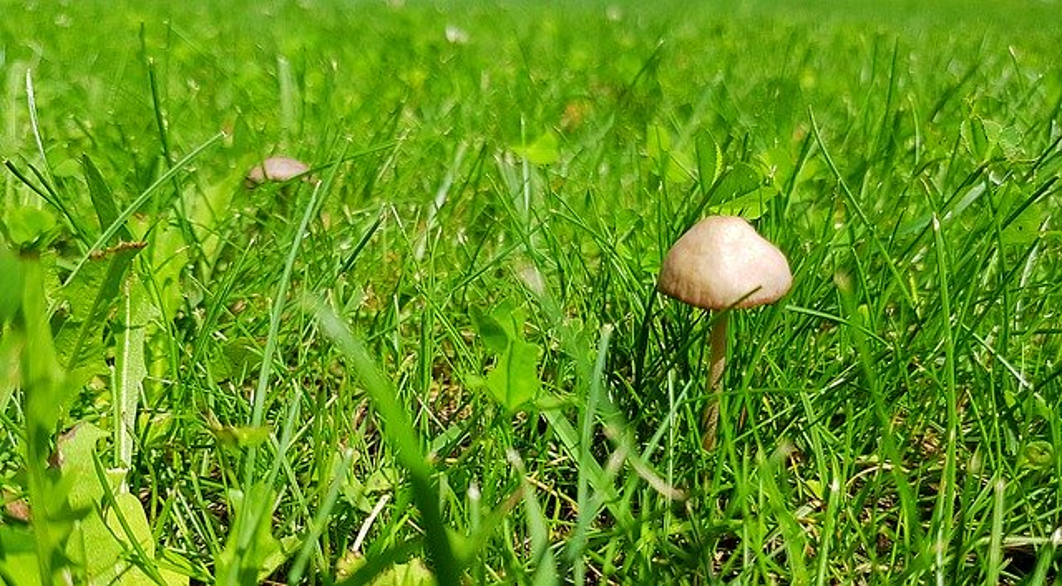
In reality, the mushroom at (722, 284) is 0.022 m wide.
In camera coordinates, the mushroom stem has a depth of 0.277 m.
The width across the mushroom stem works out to 0.002 m.
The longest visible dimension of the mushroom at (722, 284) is 0.040 m.
